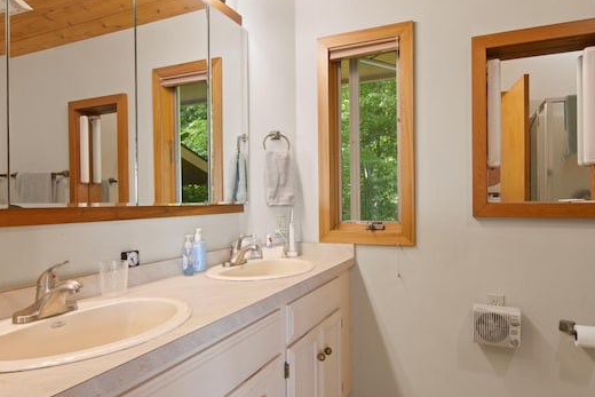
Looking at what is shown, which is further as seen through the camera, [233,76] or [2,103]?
[233,76]

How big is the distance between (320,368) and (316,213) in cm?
81

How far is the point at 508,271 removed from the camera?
63.6 inches

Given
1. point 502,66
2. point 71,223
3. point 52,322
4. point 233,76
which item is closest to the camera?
point 52,322

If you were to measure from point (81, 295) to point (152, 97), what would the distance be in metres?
0.81

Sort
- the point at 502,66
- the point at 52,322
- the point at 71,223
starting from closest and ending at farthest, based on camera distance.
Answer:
1. the point at 52,322
2. the point at 71,223
3. the point at 502,66

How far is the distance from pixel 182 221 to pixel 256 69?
3.28ft

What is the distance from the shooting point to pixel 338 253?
6.43 ft

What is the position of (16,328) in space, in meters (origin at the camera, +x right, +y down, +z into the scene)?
(-0.70, 0.33, 0.95)

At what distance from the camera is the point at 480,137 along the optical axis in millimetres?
1636

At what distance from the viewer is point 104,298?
1.24 m

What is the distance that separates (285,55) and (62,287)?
1.60 metres

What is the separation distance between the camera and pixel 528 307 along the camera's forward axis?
1582mm

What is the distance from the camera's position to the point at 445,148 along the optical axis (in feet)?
5.66

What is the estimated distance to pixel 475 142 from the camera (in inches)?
64.7

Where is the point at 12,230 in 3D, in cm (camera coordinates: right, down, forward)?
(-83, 9, 111)

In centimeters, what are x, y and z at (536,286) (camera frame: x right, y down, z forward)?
(110, 40, 157)

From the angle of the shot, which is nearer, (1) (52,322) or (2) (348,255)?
(1) (52,322)

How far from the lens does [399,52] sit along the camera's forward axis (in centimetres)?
181

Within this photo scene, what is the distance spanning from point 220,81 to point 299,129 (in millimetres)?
498

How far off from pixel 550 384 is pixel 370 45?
187 cm

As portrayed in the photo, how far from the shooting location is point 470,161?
5.48 feet

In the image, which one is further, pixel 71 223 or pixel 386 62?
pixel 386 62
